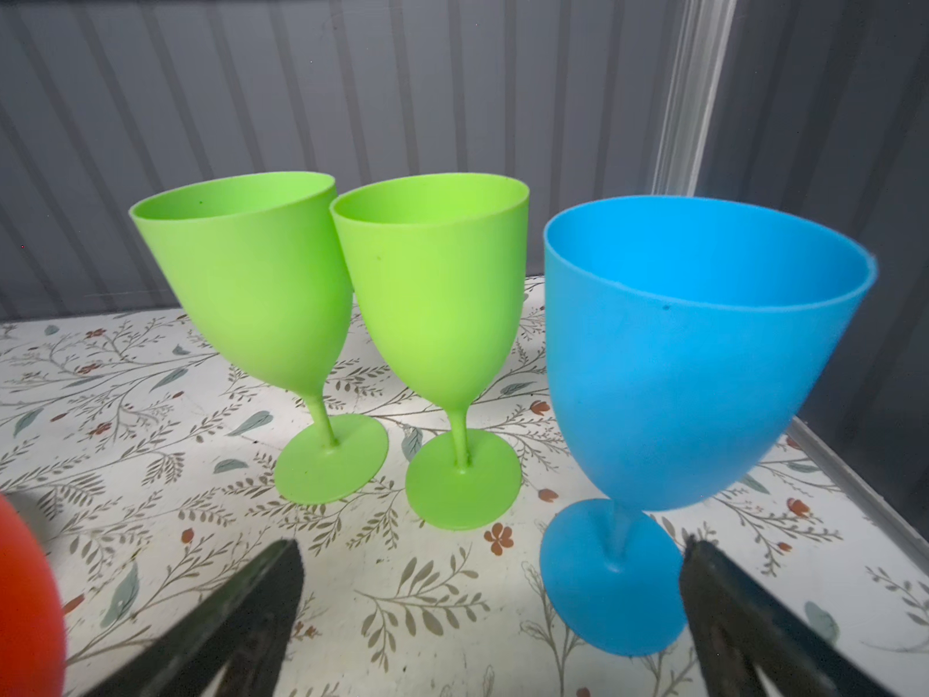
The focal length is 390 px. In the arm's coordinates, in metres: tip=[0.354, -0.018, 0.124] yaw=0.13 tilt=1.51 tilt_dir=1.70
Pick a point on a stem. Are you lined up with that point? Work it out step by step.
Stem: at (313, 402)
Going straight down, the gripper lands: below the picture
Gap right in the picture ≈ -0.114 m
Gap up in the picture ≈ 0.132 m
Picture right, in the arm's axes = (cos(yaw), sin(yaw)) = (cos(0.13), sin(0.13)) = (0.992, 0.130)
Picture up, in the arm's axes = (-sin(yaw), cos(yaw)) = (-0.130, 0.992)
Move = gap right · picture right + gap up · picture up = -0.114 · (0.992, 0.130) + 0.132 · (-0.130, 0.992) = (-0.130, 0.116) m
Target = tip + move = (0.354, -0.018) + (-0.130, 0.116) = (0.224, 0.098) m
Length of the move = √((-0.130)² + 0.116²) = 0.174 m
Lined up (within 0.02 m)? 0.174 ≥ 0.02, so no
